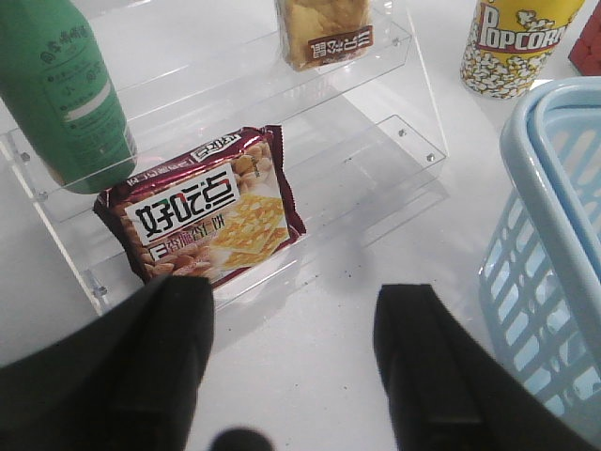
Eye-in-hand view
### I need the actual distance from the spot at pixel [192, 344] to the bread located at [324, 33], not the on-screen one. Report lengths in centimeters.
35 cm

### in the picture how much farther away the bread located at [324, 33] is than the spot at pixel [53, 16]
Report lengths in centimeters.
14 cm

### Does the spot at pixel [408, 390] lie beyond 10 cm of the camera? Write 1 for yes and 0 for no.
0

